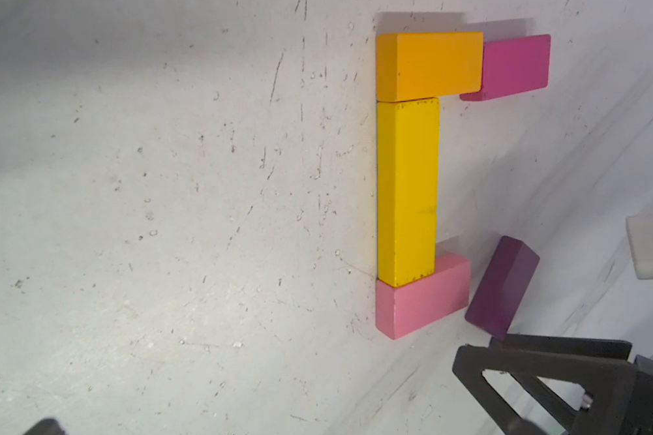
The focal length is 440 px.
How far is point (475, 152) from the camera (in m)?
0.267
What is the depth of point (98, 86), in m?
0.157
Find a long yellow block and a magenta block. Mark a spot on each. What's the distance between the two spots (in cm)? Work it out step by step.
Long yellow block: pixel (406, 190), depth ≈ 22.3 cm
Magenta block: pixel (515, 61), depth ≈ 24.6 cm
Offset across the image ≈ 9.5 cm
Depth offset = 24.6 - 22.3 = 2.3 cm
Total distance = √(offset across the image² + depth offset²) = √(9.5² + 2.3²) = 9.8 cm
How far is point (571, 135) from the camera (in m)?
0.316
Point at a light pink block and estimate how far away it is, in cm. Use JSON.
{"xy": [420, 302], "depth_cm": 24.4}
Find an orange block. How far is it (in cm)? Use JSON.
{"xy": [425, 64], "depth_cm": 21.2}
